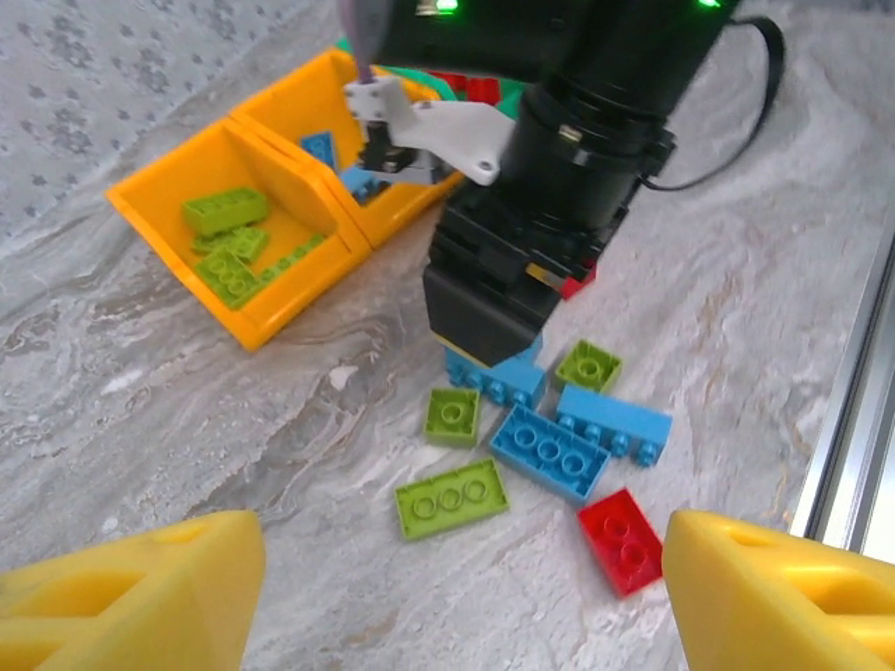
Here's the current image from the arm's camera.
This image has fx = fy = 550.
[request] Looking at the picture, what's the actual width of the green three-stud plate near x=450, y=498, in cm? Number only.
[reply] 3.3
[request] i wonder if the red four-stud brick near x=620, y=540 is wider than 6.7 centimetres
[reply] Nope
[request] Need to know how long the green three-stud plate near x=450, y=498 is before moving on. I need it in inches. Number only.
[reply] 2.5
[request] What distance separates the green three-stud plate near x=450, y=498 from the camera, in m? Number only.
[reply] 0.330
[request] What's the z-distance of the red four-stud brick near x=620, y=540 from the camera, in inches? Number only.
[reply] 11.4
